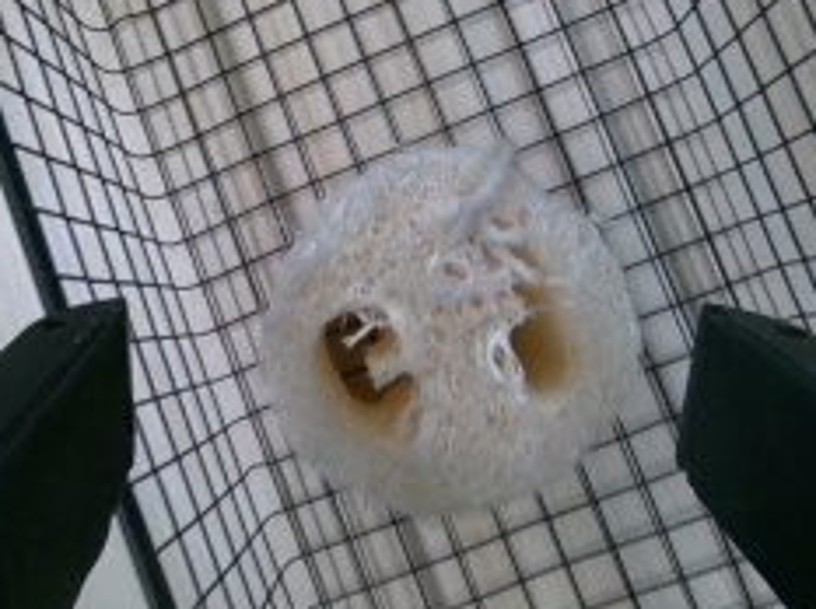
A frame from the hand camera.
Q1. How about the pale loofah sponge, does it exceed 4 centimeters across?
A1. yes

Q2. depth check: the basket vs the pale loofah sponge, which is farther
A2. the basket

